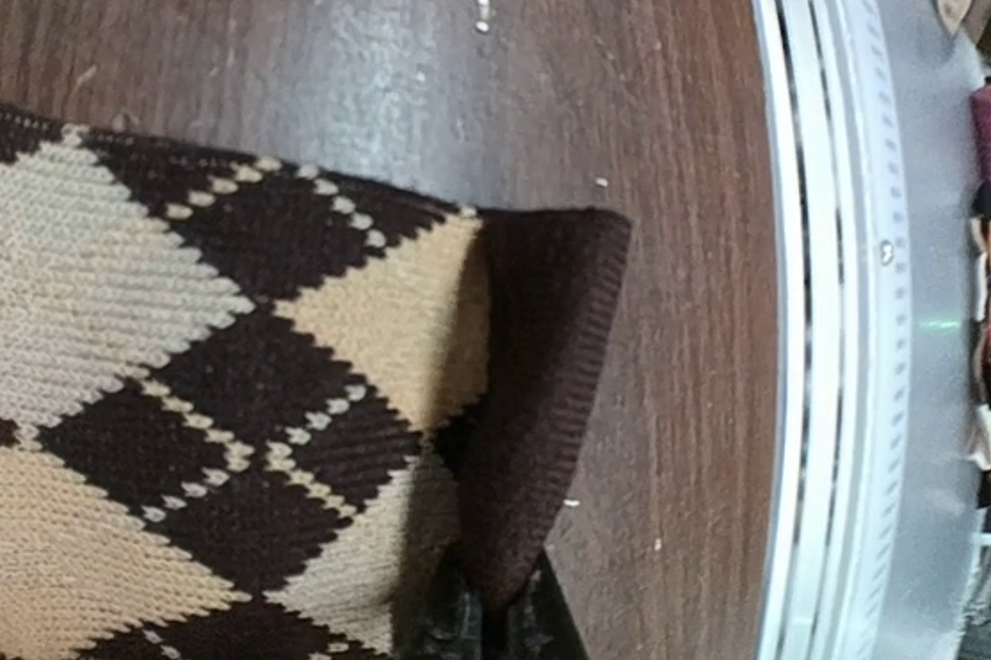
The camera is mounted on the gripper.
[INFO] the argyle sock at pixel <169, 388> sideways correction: left by 4.0 cm
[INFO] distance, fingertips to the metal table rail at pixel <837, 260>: 16.2 cm
